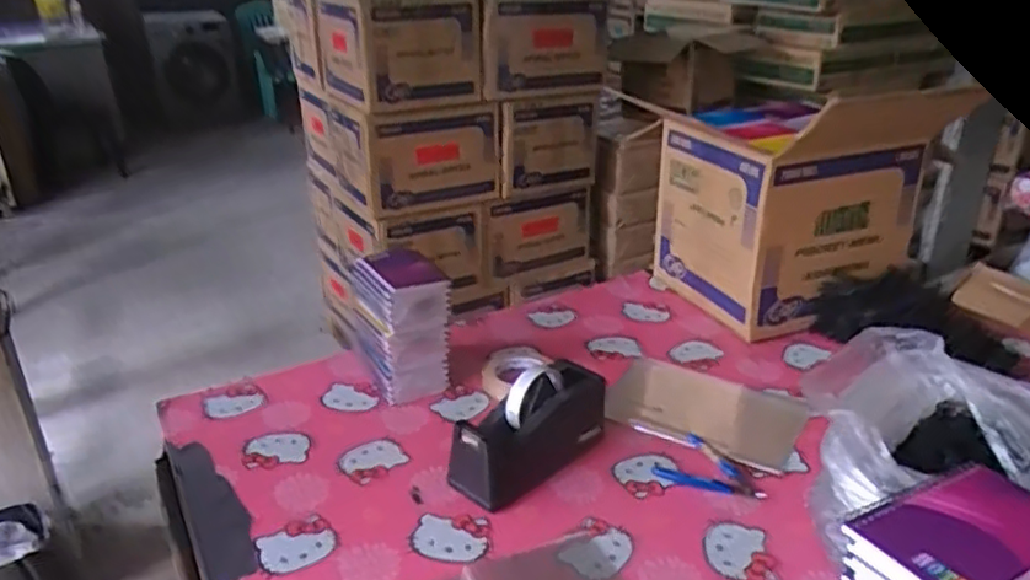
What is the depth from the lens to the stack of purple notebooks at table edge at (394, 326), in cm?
107.0
